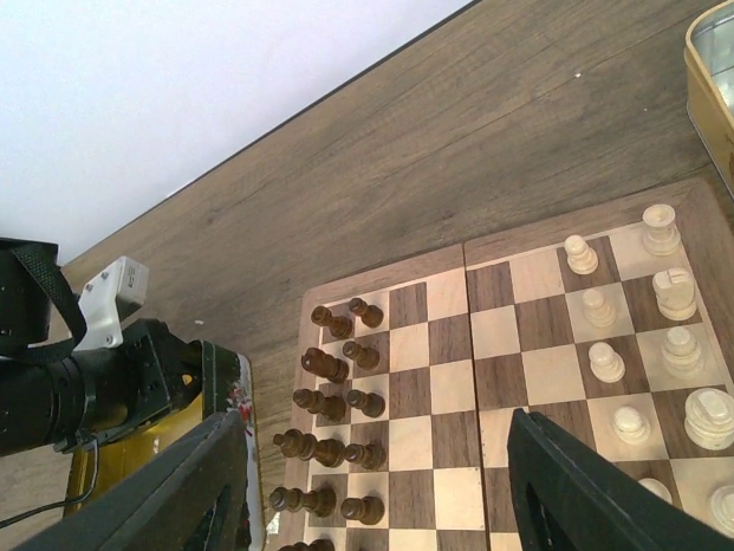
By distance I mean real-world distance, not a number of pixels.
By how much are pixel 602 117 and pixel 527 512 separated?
12.90 inches

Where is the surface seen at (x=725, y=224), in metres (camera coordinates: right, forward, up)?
(0.186, 0.236, 0.027)

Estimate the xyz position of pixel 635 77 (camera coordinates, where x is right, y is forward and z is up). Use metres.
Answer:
(0.196, 0.332, 0.144)

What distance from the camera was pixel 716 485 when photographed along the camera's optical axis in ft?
0.641

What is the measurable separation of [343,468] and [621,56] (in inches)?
14.28

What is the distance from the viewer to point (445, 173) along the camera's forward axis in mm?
394

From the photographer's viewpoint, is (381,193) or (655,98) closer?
(655,98)

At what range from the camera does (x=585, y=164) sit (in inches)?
12.77

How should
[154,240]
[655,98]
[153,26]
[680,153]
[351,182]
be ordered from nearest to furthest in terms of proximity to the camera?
1. [680,153]
2. [655,98]
3. [351,182]
4. [153,26]
5. [154,240]

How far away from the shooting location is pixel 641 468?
21.2 centimetres

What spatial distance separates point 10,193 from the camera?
2.218 ft

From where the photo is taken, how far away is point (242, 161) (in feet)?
1.964

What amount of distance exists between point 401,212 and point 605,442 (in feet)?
0.793

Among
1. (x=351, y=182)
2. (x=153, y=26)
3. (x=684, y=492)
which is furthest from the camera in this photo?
(x=153, y=26)

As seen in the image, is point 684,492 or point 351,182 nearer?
point 684,492

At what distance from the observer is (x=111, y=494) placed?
60 millimetres

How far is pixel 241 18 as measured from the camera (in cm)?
50.0

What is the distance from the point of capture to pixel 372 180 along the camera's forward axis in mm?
442

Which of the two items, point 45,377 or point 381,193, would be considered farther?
point 381,193

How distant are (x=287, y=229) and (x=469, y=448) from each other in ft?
0.987

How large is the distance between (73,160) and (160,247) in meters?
0.181

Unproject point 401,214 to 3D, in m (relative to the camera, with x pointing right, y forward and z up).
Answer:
(0.030, 0.401, 0.053)

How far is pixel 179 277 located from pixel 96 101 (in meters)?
0.243
